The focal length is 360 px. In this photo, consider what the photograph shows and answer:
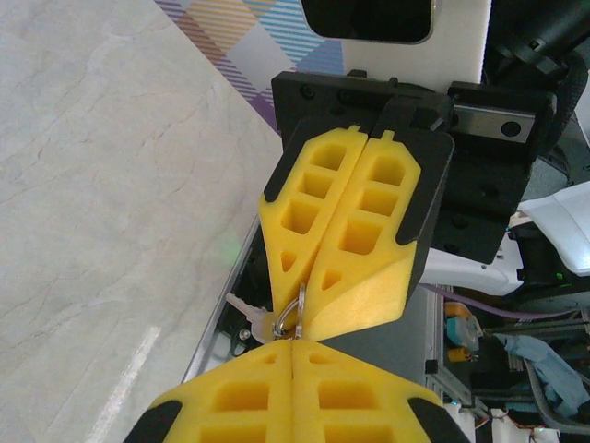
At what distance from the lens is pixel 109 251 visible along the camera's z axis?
37.1cm

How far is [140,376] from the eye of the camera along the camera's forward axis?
357mm

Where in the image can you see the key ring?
[284, 315]

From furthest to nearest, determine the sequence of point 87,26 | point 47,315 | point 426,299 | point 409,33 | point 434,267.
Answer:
point 426,299, point 87,26, point 434,267, point 47,315, point 409,33

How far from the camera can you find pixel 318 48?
580 mm

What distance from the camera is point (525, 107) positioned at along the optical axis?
12.1cm

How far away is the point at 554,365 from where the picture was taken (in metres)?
1.590

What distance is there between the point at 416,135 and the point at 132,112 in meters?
0.413

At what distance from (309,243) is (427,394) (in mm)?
53

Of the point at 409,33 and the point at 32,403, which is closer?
the point at 409,33

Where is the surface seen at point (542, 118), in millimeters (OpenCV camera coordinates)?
(84, -35, 119)

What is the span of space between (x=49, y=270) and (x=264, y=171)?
1.108 feet

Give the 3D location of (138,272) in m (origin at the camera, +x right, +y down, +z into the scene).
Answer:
(-0.162, 0.054, 0.387)

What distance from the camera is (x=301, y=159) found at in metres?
0.122

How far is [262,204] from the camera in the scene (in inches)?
4.64

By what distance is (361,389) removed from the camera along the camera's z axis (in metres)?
0.070

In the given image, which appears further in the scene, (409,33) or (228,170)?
(228,170)

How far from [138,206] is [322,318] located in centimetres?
36.2
